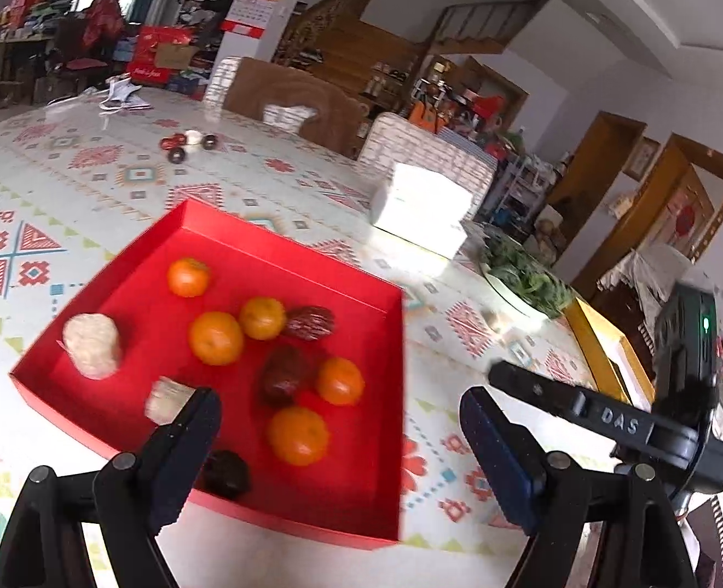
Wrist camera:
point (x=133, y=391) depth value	16.8 centimetres
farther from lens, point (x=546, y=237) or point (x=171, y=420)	point (x=546, y=237)
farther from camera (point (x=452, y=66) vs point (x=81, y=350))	point (x=452, y=66)
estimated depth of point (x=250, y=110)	82.6 centimetres
